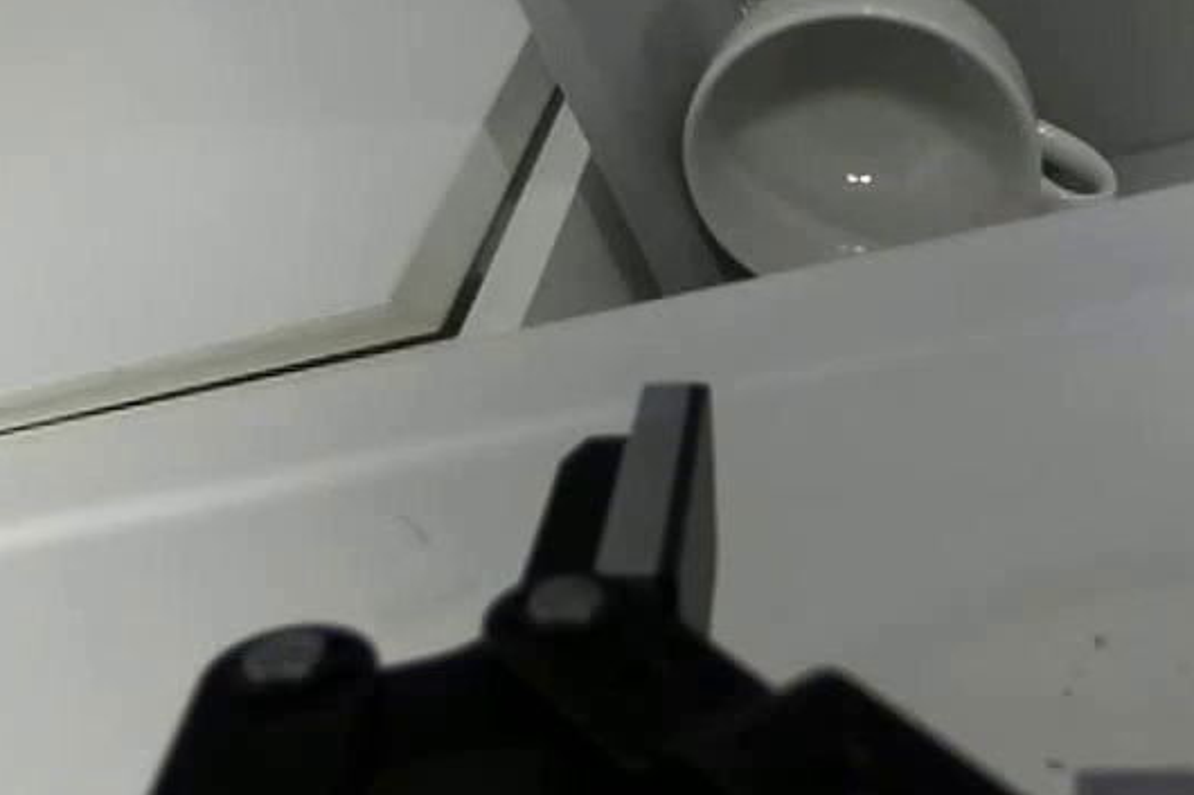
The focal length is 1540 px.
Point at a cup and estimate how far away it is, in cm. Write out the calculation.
Pixel: (875, 134)
Edge pixels: (681, 149), (1022, 74)
Span in pixels = √((1022 - 681)² + (149 - 74)²) = 349 px
Actual span ≈ 9.4 cm
Distance = focal length × actual span / span in pixels = 1540 × 9.4 / 349 = 41.5 cm
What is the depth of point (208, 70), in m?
0.541
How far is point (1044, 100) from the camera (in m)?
0.461
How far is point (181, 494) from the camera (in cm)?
31.3
